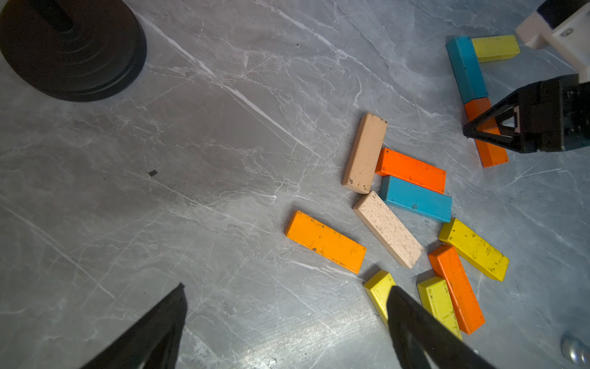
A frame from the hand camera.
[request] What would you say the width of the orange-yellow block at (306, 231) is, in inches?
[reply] Maybe 1.1 in.
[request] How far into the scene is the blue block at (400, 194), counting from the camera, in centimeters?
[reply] Around 23.9 cm.
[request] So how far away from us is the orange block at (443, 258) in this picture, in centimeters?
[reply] 24.0 cm, roughly.
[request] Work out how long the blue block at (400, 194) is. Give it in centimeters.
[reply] My estimate is 9.2 cm.
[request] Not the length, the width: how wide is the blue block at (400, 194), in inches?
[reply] Something like 1.2 in.
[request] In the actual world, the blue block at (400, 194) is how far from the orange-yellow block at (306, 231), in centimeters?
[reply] Around 12.1 cm, point to point.
